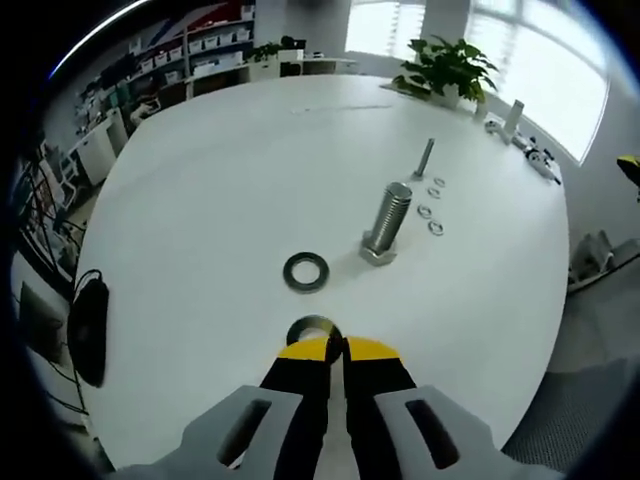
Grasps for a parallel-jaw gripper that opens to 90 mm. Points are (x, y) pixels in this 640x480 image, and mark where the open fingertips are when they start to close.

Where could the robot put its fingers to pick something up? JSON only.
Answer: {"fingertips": [[361, 212], [412, 234]]}

